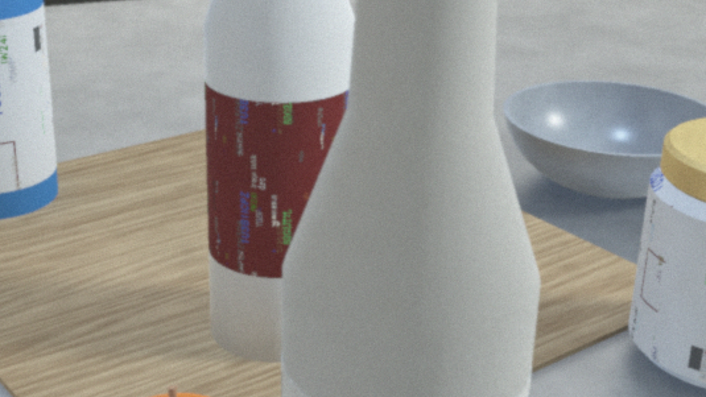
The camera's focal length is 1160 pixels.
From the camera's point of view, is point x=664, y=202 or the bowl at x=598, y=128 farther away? the bowl at x=598, y=128
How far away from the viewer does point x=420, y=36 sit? 23.2 centimeters
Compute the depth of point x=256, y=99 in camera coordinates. 43.7 centimeters
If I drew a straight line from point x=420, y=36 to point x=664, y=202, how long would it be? 25.7 centimeters
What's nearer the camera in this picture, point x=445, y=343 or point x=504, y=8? point x=445, y=343
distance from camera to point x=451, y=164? 24.1 centimeters
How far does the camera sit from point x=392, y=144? 24.1 centimeters
